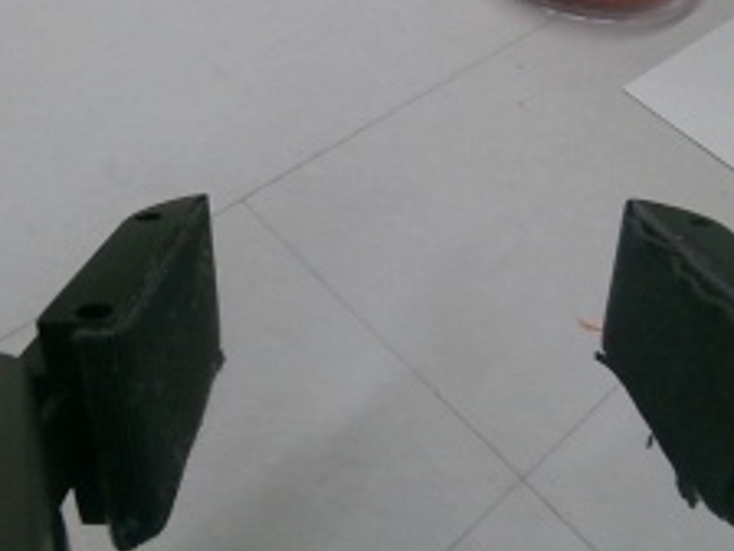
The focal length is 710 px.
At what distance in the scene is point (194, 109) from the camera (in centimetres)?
19.2

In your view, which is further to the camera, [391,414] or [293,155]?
[293,155]

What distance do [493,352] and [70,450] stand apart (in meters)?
0.099

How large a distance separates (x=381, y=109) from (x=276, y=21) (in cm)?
4.7

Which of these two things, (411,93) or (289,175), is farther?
(411,93)

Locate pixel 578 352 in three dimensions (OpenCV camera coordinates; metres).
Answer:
(0.047, 0.017, 0.156)

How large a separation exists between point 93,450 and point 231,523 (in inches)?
2.29

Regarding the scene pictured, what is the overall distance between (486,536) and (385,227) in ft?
0.248

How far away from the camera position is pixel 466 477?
0.450ft

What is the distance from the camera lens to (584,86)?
0.684 ft

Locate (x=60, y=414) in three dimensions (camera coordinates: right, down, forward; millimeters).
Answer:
(-32, 15, 74)

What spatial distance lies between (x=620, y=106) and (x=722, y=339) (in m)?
0.139

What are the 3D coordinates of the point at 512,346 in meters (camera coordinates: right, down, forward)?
(0.032, 0.016, 0.156)

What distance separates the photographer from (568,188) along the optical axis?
18.5 centimetres

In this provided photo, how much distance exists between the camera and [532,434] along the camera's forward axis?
144 mm

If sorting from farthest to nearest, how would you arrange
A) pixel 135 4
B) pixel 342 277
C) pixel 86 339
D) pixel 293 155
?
pixel 135 4
pixel 293 155
pixel 342 277
pixel 86 339

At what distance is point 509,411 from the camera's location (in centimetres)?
14.6

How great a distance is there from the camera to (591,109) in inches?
7.98

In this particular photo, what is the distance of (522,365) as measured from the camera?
6.02 inches

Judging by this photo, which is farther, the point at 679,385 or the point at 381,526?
the point at 381,526

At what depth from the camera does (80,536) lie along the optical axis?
4.92 inches

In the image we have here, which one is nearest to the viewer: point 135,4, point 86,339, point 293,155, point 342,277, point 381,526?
point 86,339
